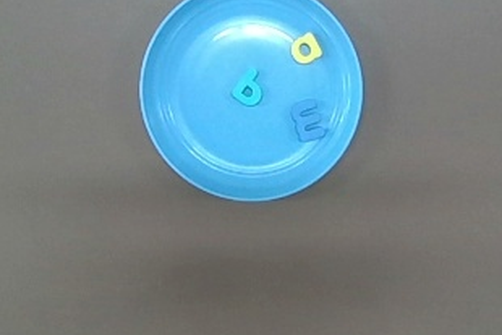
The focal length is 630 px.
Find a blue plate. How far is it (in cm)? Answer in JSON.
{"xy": [251, 73], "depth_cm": 56.9}
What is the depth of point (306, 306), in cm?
62.1
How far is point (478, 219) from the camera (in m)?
0.606
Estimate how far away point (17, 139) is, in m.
0.588
